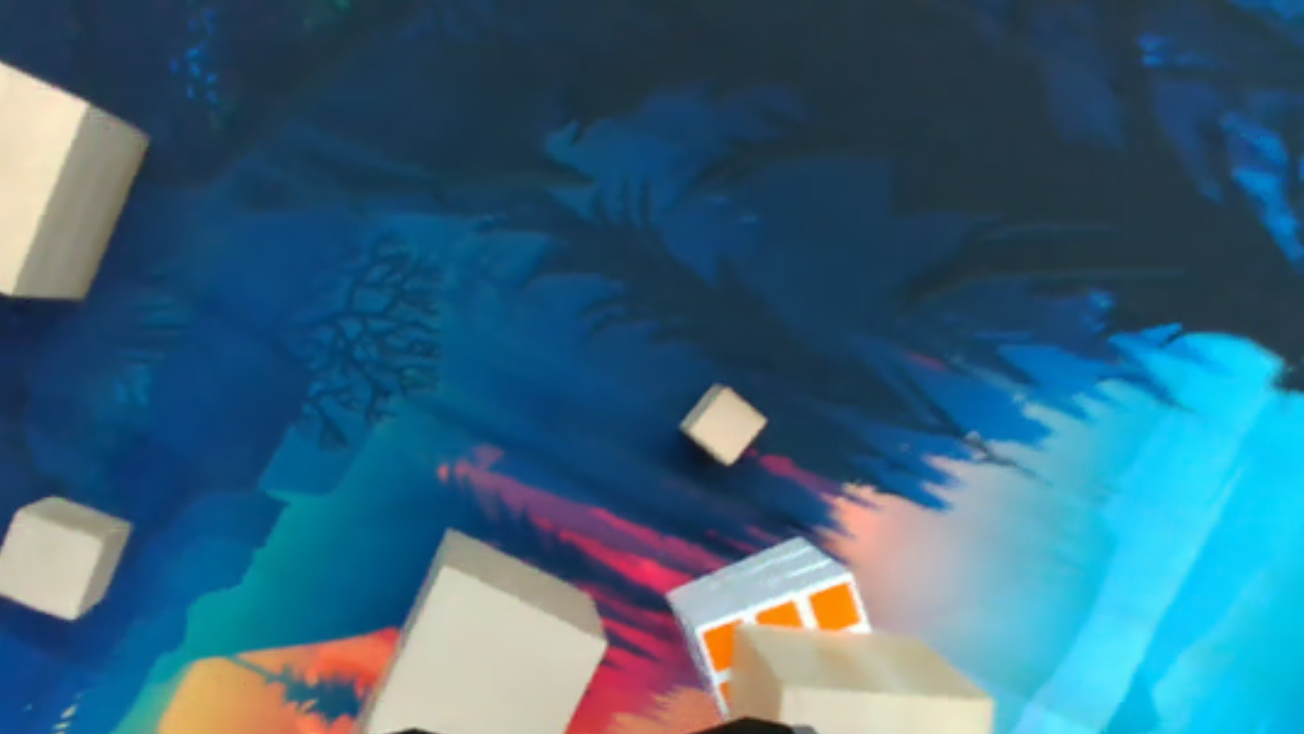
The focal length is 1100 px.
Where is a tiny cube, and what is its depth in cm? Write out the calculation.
Location: (67, 540)
Edges: (37, 610), (79, 506)
Span in pixels = √((79 - 37)² + (610 - 506)²) = 112 px
Real span ≈ 3.7 cm
Depth = focal length × real span / span in pixels = 1100 × 3.7 / 112 = 36.3 cm
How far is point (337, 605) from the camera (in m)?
0.40
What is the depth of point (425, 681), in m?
0.35
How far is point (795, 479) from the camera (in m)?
0.41
